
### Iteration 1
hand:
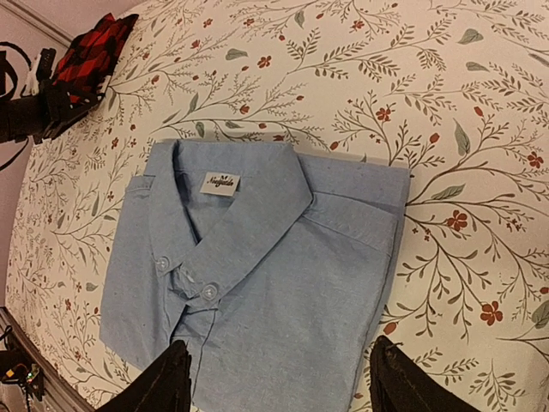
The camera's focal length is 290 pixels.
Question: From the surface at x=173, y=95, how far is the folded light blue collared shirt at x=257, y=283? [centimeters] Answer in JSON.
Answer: {"value_cm": 25.6}

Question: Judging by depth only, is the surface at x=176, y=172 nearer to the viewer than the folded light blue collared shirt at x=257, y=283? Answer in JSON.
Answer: {"value": false}

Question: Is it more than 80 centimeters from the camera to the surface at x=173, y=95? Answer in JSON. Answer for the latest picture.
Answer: {"value": false}

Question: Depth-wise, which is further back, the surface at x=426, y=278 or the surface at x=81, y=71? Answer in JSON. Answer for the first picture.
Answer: {"value": "surface at x=81, y=71"}


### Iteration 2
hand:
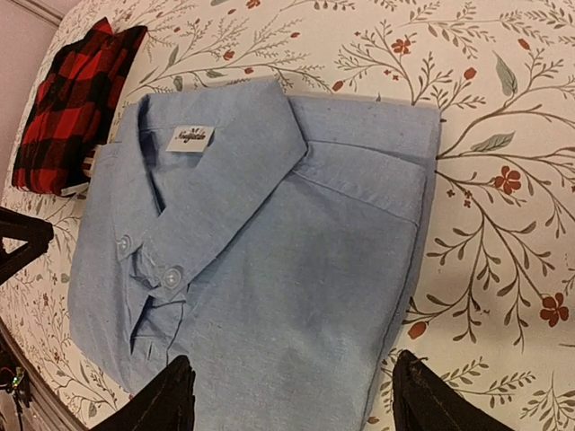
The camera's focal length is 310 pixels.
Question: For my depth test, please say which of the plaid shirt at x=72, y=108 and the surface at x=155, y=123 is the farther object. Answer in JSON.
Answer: {"value": "plaid shirt at x=72, y=108"}

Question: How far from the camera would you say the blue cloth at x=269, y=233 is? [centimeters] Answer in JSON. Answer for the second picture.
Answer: {"value_cm": 15.8}

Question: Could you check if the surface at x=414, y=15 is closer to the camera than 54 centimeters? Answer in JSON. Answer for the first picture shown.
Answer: {"value": true}


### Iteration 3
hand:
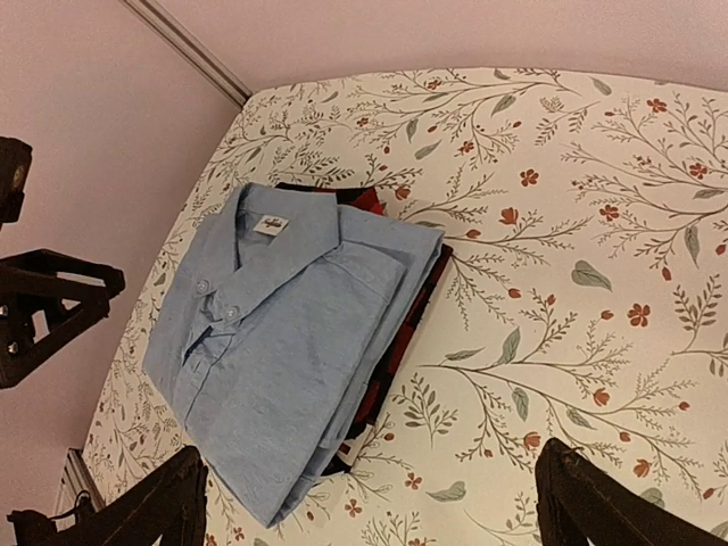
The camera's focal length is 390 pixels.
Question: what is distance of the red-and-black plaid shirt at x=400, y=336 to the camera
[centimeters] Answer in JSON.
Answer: {"value_cm": 28.5}

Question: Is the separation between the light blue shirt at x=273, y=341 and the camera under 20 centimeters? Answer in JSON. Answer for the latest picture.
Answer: {"value": false}

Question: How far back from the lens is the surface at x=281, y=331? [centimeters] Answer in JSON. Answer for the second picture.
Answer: {"value_cm": 15.1}


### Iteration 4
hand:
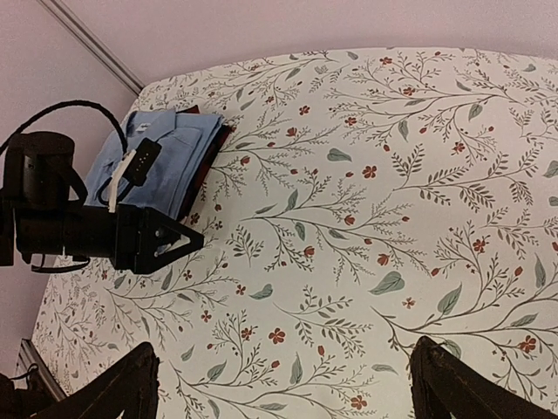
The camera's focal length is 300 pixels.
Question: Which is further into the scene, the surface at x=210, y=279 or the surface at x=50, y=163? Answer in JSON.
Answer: {"value": "surface at x=210, y=279"}

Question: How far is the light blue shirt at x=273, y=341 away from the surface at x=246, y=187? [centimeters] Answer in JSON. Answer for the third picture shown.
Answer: {"value_cm": 17.6}

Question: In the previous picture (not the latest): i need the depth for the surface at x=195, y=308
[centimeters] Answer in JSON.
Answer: {"value_cm": 34.0}

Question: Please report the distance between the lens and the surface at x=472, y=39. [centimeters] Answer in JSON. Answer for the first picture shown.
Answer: {"value_cm": 20.7}

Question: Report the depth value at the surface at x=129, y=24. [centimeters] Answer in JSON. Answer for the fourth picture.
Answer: {"value_cm": 50.7}

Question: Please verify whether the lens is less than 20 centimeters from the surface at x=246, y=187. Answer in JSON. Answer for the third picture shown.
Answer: {"value": false}

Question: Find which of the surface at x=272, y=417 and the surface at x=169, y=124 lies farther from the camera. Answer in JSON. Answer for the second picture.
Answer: {"value": "surface at x=169, y=124"}

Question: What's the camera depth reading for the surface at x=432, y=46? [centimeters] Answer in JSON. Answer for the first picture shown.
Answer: {"value_cm": 22.2}

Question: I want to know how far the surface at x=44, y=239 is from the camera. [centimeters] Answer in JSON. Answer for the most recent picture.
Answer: {"value_cm": 23.1}

